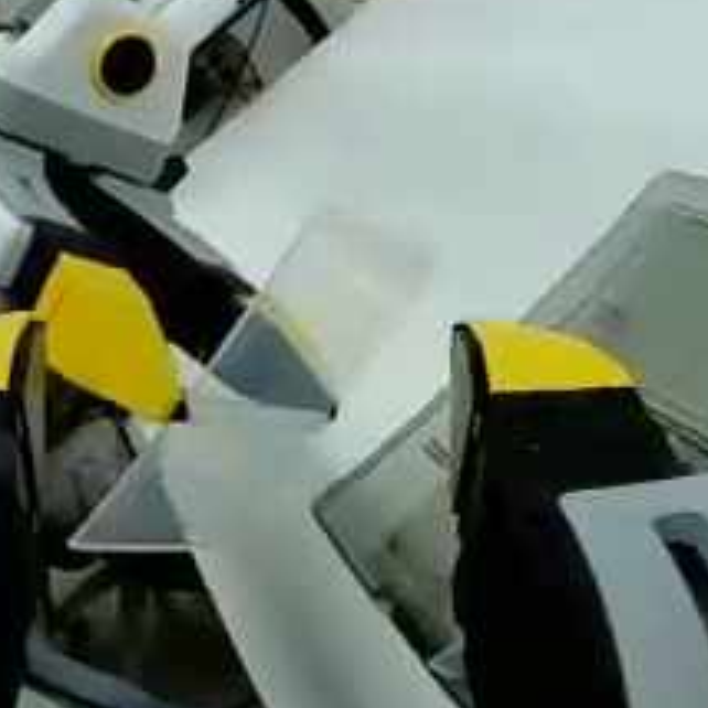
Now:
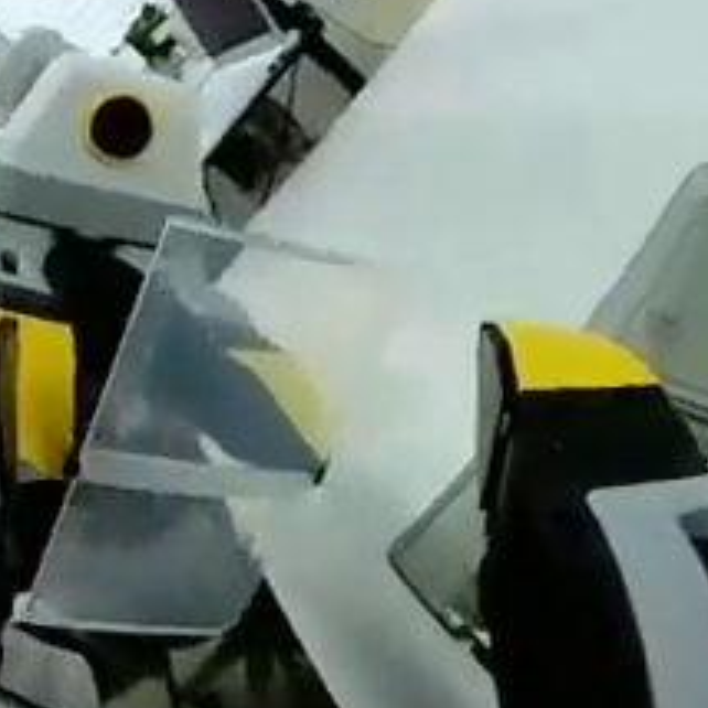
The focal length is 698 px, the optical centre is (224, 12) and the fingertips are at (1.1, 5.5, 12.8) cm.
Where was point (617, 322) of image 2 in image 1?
[565, 310]
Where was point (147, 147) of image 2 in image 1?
[146, 86]
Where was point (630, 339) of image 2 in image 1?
[587, 332]
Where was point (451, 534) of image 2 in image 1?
[377, 493]
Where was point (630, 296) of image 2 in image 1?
[581, 288]
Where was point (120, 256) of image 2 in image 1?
[101, 185]
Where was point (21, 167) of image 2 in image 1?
[26, 88]
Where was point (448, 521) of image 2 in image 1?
[376, 480]
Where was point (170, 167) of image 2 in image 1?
[159, 104]
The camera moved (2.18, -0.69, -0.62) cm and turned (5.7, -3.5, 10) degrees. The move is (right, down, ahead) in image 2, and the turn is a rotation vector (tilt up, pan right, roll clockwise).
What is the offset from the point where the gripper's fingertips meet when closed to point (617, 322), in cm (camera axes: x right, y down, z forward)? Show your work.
Match in image 1: (565, 310)
Lens distortion: too large to triangulate
Estimated depth ≈ 25.5 cm
Right of the camera ≈ 17.6 cm
Down from the camera ≈ 13.9 cm
From the fingertips = (right, down, depth) - fingertips = (17.6, 13.9, 25.5) - (1.1, 5.5, 12.8) = (16.5, 8.4, 12.7) cm
Between the fingers? no
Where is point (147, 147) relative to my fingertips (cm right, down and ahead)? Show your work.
Match in image 1: (146, 86)
Lens distortion: small
Without the rotation = (146, 86) rotated by (-5.7, 3.5, -10) degrees = (208, 165)
Shift in x = 208 - 147 = 61 px
Pixels from centre = 208 - 224 = -16 px
Depth = (focal length * move right - pixels from centre * move ahead) / shift = (698 * 2.18 - (-16) * (-0.62)) / 61 = (1521.64 - 9.92) / 61 = 1511.72 / 61 = 24.8 cm
Right of the camera = (x - centre x) * depth / focal length = (147 - 224) * 24.8 / 698 = -2.7 cm
Down from the camera = (y - centre y) * depth / focal length = (147 - 12) * 24.8 / 698 = 4.8 cm
From the fingertips = (right, down, depth) - fingertips = (-2.7, 4.8, 24.8) - (1.1, 5.5, 12.8) = (-3.8, -0.7, 12.0) cm
Between the fingers? no
